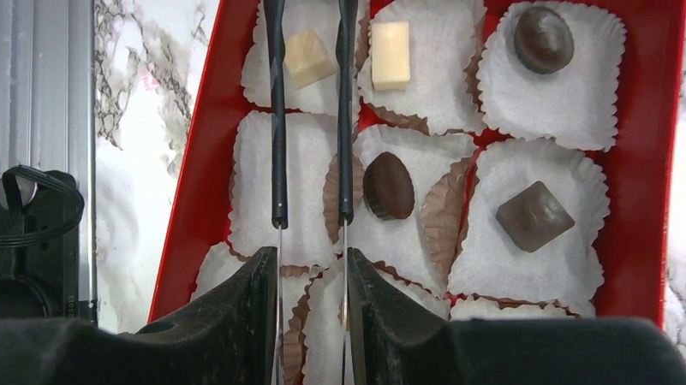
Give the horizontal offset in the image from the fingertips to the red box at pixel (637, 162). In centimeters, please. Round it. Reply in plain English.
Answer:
Centering the tool tip on the red box calls for a sideways translation of 14 centimeters to the right.
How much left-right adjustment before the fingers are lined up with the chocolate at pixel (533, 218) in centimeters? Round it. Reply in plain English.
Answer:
In the left-right direction, the chocolate at pixel (533, 218) is displaced from the claw by 11 centimeters to the right.
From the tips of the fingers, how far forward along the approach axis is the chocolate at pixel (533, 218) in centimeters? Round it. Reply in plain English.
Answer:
Along the tool axis, the chocolate at pixel (533, 218) sits beyond the tool tip by 3 centimeters.
